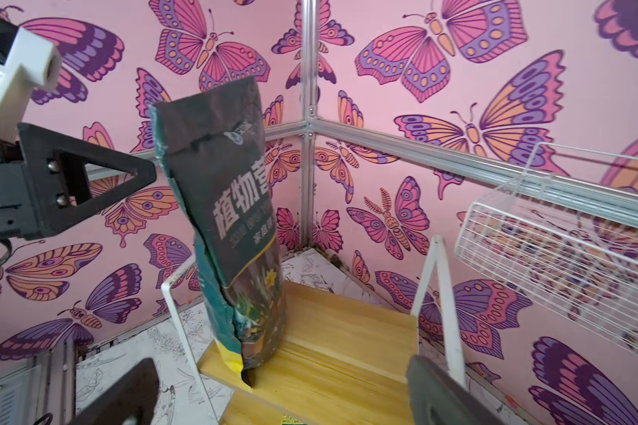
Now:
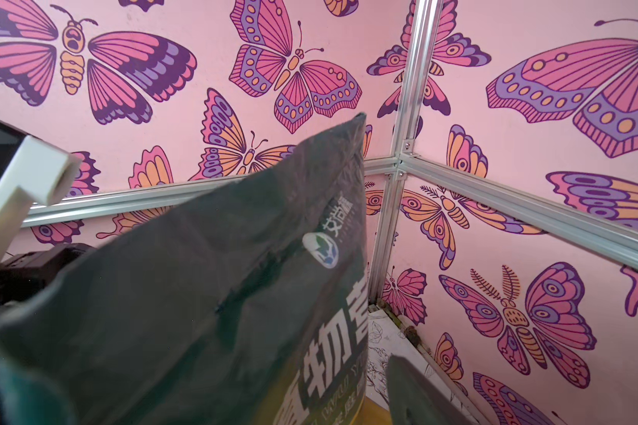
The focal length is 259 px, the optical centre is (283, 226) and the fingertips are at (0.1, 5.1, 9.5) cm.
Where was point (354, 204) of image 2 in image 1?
[253, 125]
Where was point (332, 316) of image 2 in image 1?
[244, 173]
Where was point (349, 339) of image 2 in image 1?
[256, 189]
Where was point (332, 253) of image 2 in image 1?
[239, 139]
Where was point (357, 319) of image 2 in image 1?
[259, 180]
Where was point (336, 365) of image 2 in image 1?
[251, 200]
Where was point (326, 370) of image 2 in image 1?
[245, 200]
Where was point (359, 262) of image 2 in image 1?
[256, 151]
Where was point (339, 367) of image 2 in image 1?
[253, 202]
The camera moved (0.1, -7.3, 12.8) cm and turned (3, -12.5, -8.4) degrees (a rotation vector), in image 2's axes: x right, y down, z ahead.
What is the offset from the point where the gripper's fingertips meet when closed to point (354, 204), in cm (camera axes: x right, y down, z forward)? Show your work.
In image 1: (253, 125)
Lens distortion: small, but non-square pixels can throw off triangulation
Depth ≈ 14.1 cm
Right of the camera = (x - centre x) · depth / focal length = (354 - 283) · 14.1 / 259 = 3.9 cm
Down from the camera = (y - centre y) · depth / focal length = (204 - 226) · 14.1 / 259 = -1.2 cm
Offset = (right, down, depth) - fingertips = (3.9, -1.2, 14.1) - (0.1, 5.1, 9.5) = (3.8, -6.3, 4.6) cm
If I closed now, would that point be between the fingertips? no
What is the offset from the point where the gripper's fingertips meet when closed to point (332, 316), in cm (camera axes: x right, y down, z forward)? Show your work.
In image 1: (244, 173)
Lens distortion: small, but non-square pixels can throw off triangulation
Depth ≈ 11.9 cm
Right of the camera ≈ 2.2 cm
Down from the camera ≈ 3.9 cm
Offset = (right, down, depth) - fingertips = (2.2, 3.9, 11.9) - (0.1, 5.1, 9.5) = (2.1, -1.2, 2.4) cm
If I closed now, would that point be between the fingertips? no
